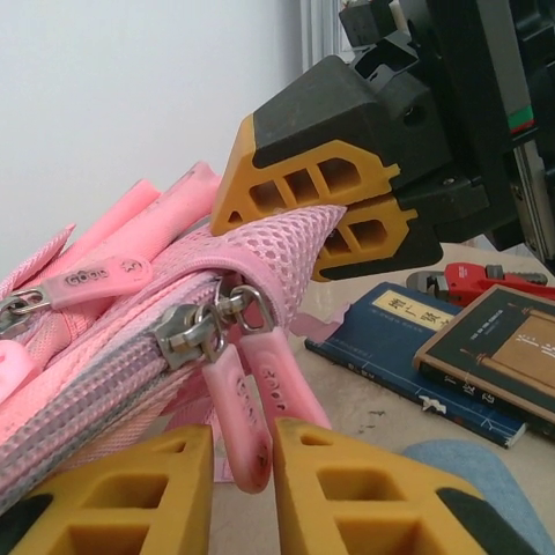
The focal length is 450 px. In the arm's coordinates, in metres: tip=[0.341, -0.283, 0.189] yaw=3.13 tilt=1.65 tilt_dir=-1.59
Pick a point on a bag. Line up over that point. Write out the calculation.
Bag: at (131, 326)
Going straight down, the gripper lands at: (239, 439)
Gap right in the picture ≈ -0.018 m
Gap up in the picture ≈ 0.001 m
Picture right, in the arm's axes = (cos(yaw), sin(yaw)) = (cos(3.13), sin(3.13)) = (-1.000, 0.012)
Picture up, in the arm's axes = (-sin(yaw), cos(yaw)) = (-0.012, -1.000)
Move = gap right × picture right + gap up × picture up = -0.018 × (-1.000, 0.012) + 0.001 × (-0.012, -1.000) = (0.018, -0.001) m
Target = tip + move = (0.341, -0.283) + (0.018, -0.001) = (0.359, -0.284) m
Length of the move = √(0.018² + (-0.001)²) = 0.018 m
Lined up to begin with (within 0.02 m)? 0.018 < 0.02, so yes
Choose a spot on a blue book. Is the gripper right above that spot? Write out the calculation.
Blue book: at (387, 324)
Going straight down, the gripper lands at: (239, 439)
Gap right in the picture ≈ 0.125 m
Gap up in the picture ≈ 0.307 m
Picture right, in the arm's axes = (cos(yaw), sin(yaw)) = (cos(3.13), sin(3.13)) = (-1.000, 0.012)
Picture up, in the arm's axes = (-sin(yaw), cos(yaw)) = (-0.012, -1.000)
Move = gap right × picture right + gap up × picture up = 0.125 × (-1.000, 0.012) + 0.307 × (-0.012, -1.000) = (-0.129, -0.305) m
Target = tip + move = (0.341, -0.283) + (-0.129, -0.305) = (0.212, -0.588) m
Length of the move = √((-0.129)² + (-0.305)²) = 0.331 m
Lined up (within 0.02 m)? 0.331 ≥ 0.02, so no
